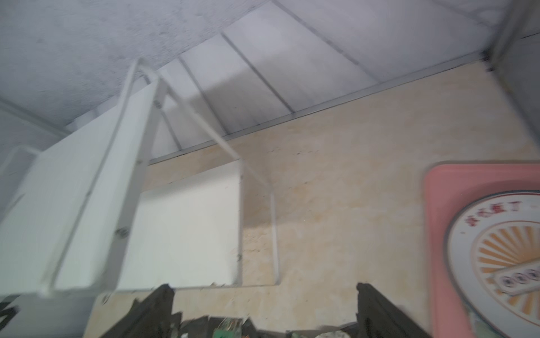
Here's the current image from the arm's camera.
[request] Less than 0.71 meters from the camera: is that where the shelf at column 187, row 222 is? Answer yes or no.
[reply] yes
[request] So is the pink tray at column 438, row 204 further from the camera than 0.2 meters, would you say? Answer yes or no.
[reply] yes
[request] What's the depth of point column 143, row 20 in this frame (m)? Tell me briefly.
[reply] Estimated at 0.382 meters.
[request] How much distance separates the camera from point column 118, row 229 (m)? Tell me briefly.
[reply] 0.141 meters, roughly.
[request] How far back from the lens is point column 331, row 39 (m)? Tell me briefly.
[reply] It's 0.405 meters away.
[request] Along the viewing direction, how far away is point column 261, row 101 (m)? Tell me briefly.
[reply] It's about 0.546 meters away.
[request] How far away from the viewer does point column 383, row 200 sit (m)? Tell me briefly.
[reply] Roughly 0.365 meters from the viewpoint.
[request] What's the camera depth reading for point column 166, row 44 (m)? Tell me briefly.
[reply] Its depth is about 0.421 meters.
